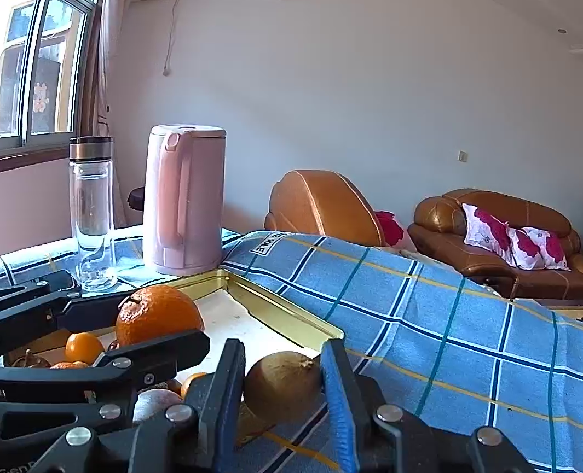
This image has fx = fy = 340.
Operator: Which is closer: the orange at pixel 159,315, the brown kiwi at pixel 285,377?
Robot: the brown kiwi
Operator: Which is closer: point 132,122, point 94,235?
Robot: point 94,235
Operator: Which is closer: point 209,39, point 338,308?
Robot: point 338,308
